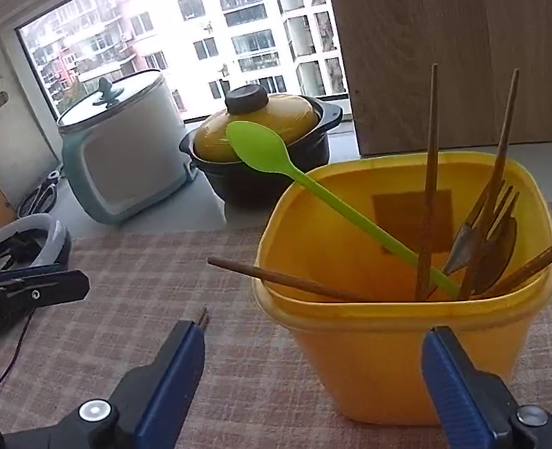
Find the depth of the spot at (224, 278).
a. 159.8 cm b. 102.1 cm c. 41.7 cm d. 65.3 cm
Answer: c
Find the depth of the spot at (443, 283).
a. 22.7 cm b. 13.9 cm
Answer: a
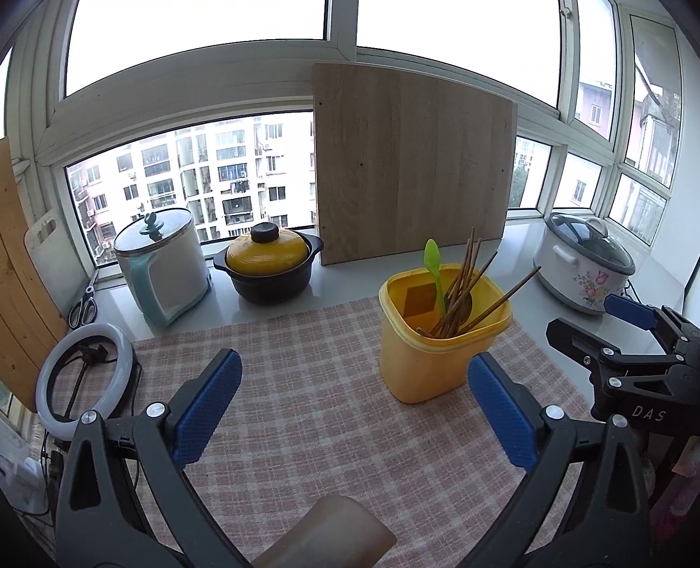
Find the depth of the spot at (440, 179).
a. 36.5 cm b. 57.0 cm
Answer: b
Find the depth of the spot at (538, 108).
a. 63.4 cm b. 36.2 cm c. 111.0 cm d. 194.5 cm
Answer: a
